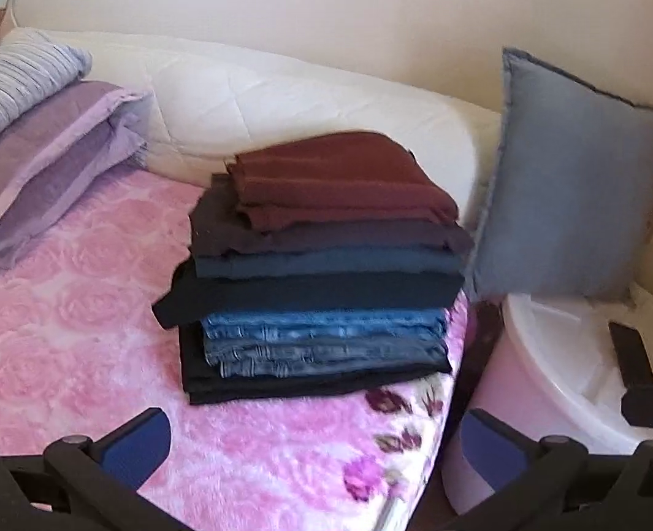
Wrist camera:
Question: The spot at (376, 112) is further than the spot at (9, 299) by how much?
A: 0.10 m
B: 0.20 m
C: 0.40 m
Answer: B

Question: Work out how far the spot at (298, 59) is from the spot at (376, 112).
A: 0.26 m
B: 0.38 m
C: 0.55 m
D: 0.18 m
Answer: A

Question: Estimate the distance from the camera to the spot at (154, 375).
A: 1.06 m
B: 0.58 m
Answer: B

Question: Is the spot at (509, 43) nearer to the camera than the spot at (328, 519), or the other way round?
A: the spot at (509, 43)
B: the spot at (328, 519)
Answer: B

